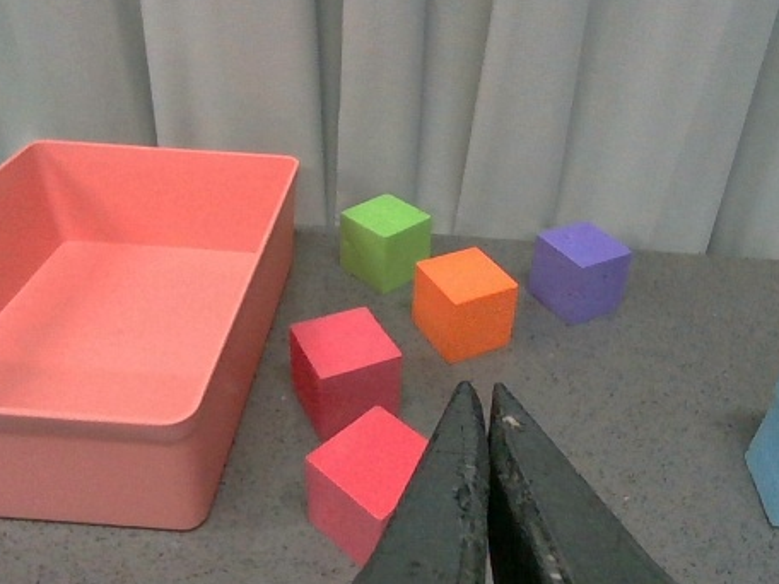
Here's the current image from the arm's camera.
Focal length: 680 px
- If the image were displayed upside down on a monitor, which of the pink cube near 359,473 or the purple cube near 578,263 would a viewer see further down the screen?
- The purple cube
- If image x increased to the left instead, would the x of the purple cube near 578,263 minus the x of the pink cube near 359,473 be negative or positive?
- Negative
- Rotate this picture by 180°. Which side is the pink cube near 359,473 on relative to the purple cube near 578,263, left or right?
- Right
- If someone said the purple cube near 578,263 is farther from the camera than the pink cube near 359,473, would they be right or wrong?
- Right
